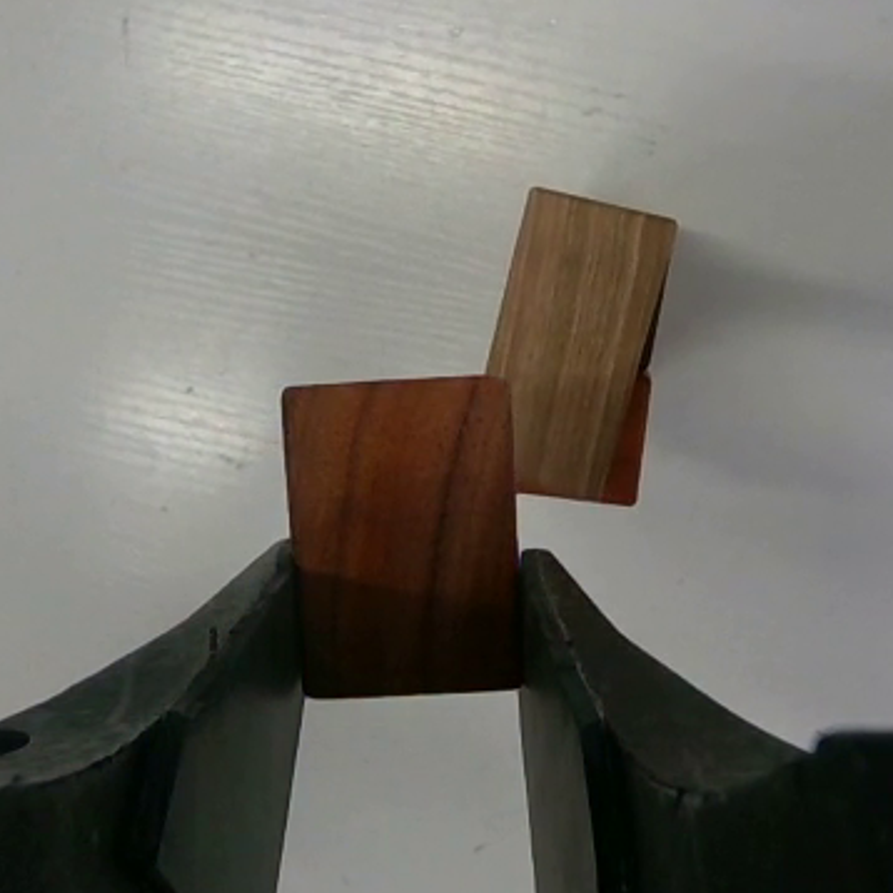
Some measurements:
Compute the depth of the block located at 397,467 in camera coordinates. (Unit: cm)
About 12.8 cm.
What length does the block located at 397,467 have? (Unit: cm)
About 4.3 cm.
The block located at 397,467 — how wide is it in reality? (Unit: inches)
About 1.2 in.
